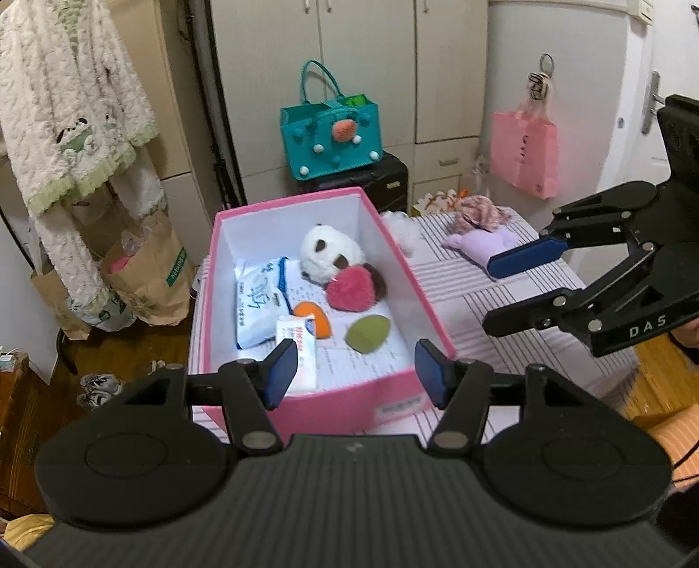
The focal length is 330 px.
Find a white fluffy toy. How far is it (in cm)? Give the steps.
Pixel: (328, 251)
Edge pixels: (301, 265), (351, 238)
Apparent span = sqrt((351 - 301)^2 + (265 - 238)^2) = 57 px
True span ≈ 7.4 cm
Distance from the camera = focal length * true span / apparent span = 330 * 7.4 / 57 = 42.8 cm
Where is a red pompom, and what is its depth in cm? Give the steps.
Pixel: (350, 290)
Edge pixels: (327, 295), (373, 285)
Apparent span = sqrt((373 - 327)^2 + (295 - 285)^2) = 47 px
True span ≈ 5.8 cm
Distance from the camera = focal length * true span / apparent span = 330 * 5.8 / 47 = 40.7 cm
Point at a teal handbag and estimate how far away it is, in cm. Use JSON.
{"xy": [331, 136], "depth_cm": 88.7}
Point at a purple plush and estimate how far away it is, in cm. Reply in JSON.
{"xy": [479, 245], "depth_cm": 45.6}
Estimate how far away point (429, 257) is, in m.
0.49
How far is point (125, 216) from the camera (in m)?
0.99
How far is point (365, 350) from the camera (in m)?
0.36
